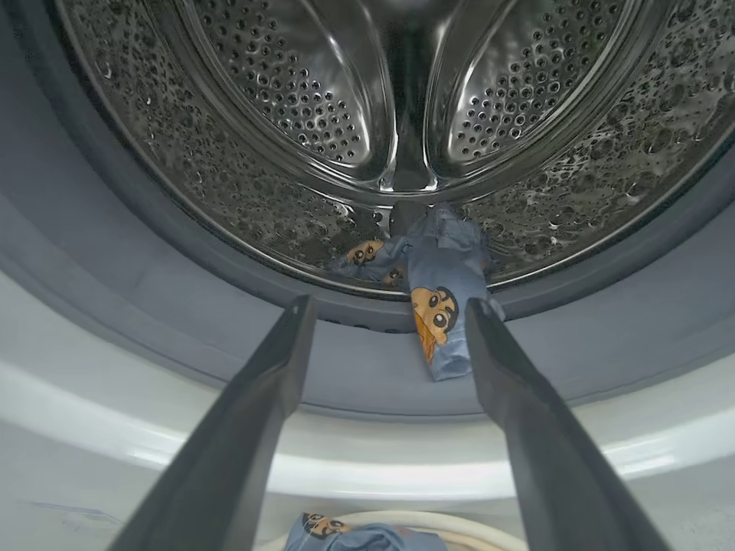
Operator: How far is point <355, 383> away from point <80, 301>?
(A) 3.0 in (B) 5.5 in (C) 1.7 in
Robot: B
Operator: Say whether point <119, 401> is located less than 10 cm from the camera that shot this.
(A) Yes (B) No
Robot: B
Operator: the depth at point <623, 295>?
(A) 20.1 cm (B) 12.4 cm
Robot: A
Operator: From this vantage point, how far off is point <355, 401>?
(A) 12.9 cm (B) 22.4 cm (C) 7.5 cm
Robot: B
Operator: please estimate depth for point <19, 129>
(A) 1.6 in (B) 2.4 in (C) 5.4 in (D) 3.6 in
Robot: C
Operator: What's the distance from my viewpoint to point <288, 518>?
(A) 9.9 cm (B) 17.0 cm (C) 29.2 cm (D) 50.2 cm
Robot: C
